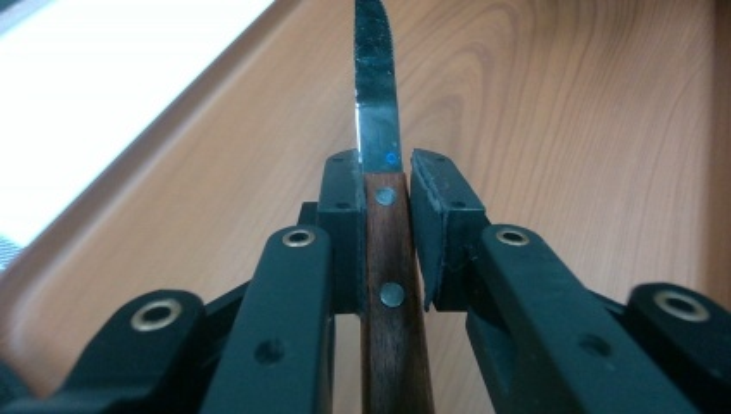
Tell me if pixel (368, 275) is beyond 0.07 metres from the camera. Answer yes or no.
yes
